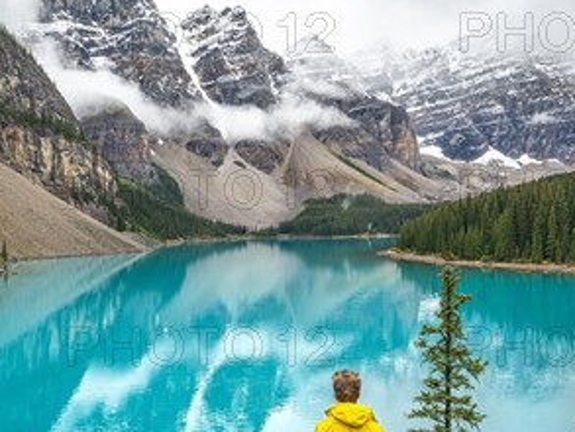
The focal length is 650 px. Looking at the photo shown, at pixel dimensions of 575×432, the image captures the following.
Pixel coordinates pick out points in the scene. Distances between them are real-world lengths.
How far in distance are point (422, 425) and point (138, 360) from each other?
27734 mm

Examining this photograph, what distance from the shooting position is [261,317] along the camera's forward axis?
77800 mm

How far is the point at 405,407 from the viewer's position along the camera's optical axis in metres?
37.3

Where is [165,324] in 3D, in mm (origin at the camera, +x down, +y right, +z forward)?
(12186, -13539, 70565)

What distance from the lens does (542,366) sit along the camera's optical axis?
48.2m

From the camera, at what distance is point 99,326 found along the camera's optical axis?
223 ft

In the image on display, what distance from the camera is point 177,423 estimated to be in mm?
37035

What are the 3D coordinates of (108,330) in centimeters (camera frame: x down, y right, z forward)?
(1202, -1860, 6583)

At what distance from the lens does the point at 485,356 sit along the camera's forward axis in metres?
51.5

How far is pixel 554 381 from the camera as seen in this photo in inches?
1714

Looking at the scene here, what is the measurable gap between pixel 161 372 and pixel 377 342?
20.3 metres

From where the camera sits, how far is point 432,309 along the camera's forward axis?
7650cm

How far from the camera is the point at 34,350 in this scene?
5512cm

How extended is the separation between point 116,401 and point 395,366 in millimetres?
20922

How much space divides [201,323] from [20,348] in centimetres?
2244

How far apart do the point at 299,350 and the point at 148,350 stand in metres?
13.8

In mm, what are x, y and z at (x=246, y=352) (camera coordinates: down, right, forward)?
(12257, -3723, 56862)

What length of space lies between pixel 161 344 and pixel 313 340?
14411 mm
